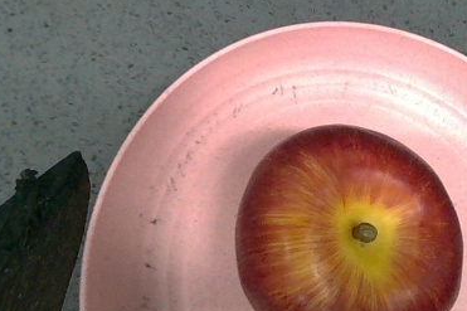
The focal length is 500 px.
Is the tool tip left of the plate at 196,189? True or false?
False.
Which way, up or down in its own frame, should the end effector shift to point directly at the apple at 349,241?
down
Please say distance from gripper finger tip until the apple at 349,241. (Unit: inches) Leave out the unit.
2.5
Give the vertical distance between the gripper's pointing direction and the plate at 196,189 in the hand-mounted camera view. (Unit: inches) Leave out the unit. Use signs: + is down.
3.3
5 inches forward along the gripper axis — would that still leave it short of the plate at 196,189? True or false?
False.
